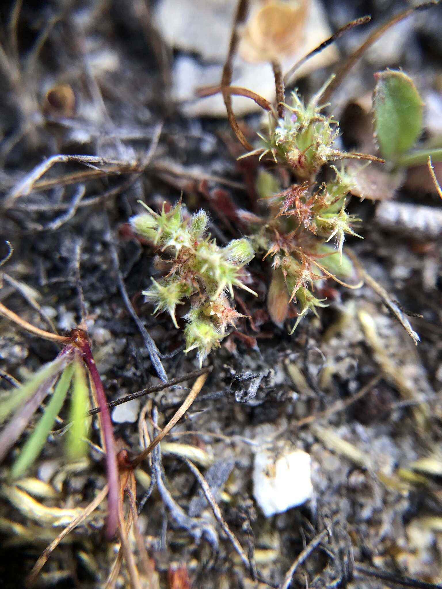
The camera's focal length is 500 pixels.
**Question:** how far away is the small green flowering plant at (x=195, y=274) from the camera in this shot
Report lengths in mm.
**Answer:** 38

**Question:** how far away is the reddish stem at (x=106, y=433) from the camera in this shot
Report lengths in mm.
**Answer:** 35

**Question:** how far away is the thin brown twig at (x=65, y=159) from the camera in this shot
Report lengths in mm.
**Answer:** 40

